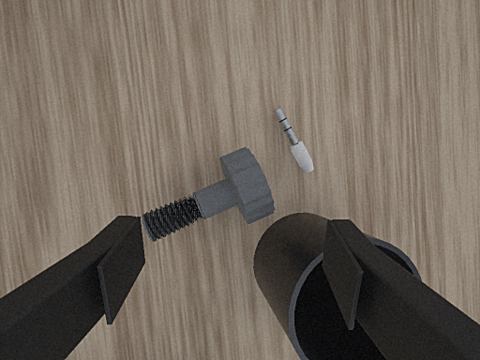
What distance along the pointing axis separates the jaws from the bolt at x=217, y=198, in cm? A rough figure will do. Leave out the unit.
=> 5
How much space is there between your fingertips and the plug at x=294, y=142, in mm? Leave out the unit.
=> 110
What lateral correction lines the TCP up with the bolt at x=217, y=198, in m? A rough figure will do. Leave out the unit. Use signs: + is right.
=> -0.01
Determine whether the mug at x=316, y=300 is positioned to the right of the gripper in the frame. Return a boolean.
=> True
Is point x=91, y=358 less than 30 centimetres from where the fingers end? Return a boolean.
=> True
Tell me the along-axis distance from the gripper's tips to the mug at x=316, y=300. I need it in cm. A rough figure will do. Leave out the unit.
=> 7
